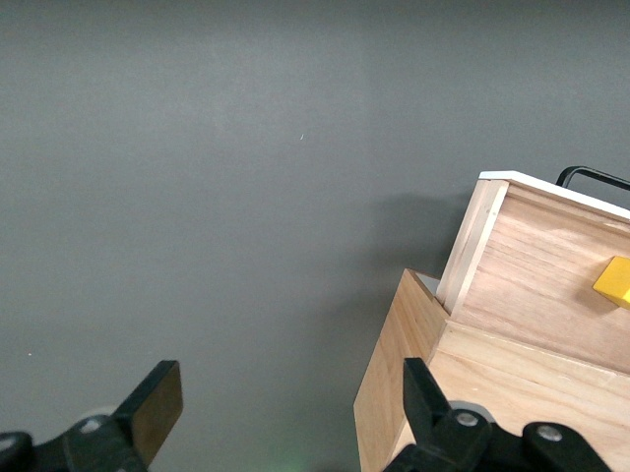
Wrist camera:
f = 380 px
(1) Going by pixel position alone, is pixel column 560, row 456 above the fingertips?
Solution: No.
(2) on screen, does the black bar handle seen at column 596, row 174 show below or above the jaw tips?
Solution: Above.
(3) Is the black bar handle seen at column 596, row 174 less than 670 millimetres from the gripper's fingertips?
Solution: Yes.
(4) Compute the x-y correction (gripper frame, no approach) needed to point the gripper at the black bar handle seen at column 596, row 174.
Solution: 322 millimetres right, 113 millimetres up.
